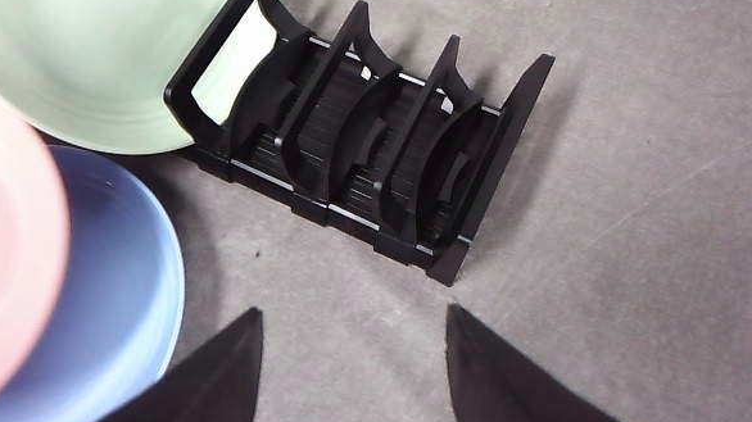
In this wrist-cam shot, should you move up or down to point straight at the leaning pale green plate at x=86, y=3?
A. down
B. up
B
Estimate the left/right move needed to align the gripper with the leaning pale green plate at x=86, y=3.
A. left: 15 cm
B. right: 15 cm
A
find the forward offset of the leaning pale green plate at x=86, y=3 from the fingertips along the gripper's axis
A. 46 cm
B. 24 cm
B
